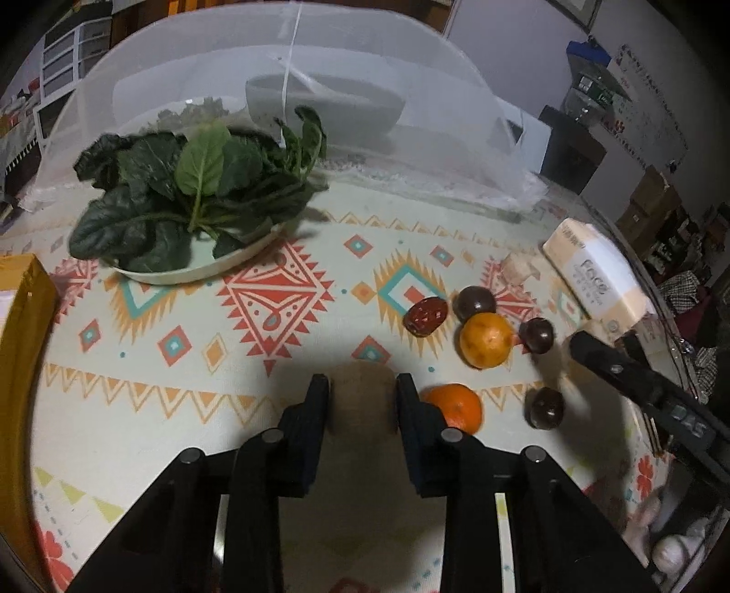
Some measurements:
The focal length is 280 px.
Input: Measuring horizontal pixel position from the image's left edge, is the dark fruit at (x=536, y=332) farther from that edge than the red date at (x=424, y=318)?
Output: yes
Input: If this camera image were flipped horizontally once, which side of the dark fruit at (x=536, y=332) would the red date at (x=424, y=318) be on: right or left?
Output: right
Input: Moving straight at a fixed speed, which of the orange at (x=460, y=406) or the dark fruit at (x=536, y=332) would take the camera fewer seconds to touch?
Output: the orange
